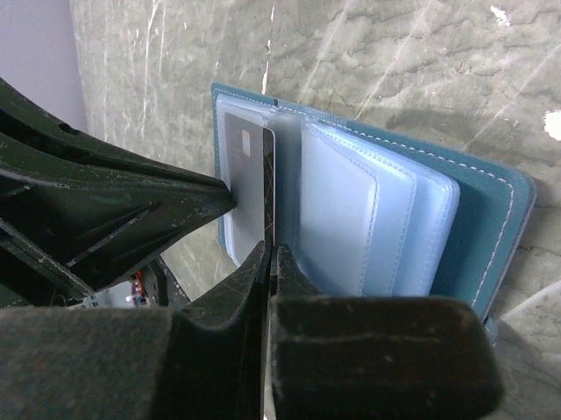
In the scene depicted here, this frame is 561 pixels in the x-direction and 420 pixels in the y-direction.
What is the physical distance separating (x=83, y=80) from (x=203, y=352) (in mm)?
605

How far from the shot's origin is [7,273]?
0.461 ft

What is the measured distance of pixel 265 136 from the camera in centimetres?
13.7

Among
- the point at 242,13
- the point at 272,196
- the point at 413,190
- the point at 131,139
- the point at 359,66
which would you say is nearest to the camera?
the point at 413,190

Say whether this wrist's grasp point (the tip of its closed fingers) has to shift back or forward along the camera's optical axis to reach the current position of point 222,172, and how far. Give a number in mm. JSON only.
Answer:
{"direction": "forward", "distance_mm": 44}

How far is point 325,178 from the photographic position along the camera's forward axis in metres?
0.124

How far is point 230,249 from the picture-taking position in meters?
0.207

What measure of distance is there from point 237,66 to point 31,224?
0.118 meters

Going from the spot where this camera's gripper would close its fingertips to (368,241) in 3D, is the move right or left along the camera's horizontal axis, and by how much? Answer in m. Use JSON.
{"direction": "right", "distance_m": 0.029}

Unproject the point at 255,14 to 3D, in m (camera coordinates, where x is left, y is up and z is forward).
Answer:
(0.014, 0.088, 0.156)

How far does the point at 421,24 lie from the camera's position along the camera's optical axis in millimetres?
97

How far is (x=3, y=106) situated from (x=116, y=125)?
29.6 cm

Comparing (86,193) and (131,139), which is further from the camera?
(131,139)

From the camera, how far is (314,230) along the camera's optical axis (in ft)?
0.445

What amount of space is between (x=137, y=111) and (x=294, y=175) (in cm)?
25.3

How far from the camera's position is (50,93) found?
0.539 meters

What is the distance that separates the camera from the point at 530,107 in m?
0.081

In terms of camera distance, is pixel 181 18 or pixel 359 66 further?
pixel 181 18

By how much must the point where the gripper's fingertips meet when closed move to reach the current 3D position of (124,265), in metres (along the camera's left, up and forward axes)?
(0.079, -0.012, 0.022)

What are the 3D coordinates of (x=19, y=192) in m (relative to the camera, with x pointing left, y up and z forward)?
(0.105, 0.006, 0.133)

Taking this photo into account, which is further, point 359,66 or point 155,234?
point 155,234

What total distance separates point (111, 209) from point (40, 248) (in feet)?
0.104

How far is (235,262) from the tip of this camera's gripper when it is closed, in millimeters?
63

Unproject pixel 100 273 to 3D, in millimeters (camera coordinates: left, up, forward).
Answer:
(91, -32, 166)

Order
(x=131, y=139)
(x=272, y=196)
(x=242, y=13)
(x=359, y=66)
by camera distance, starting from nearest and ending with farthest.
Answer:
(x=359, y=66) → (x=272, y=196) → (x=242, y=13) → (x=131, y=139)

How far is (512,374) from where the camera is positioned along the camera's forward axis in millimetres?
96

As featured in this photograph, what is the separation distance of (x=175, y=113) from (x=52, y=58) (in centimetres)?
41.6
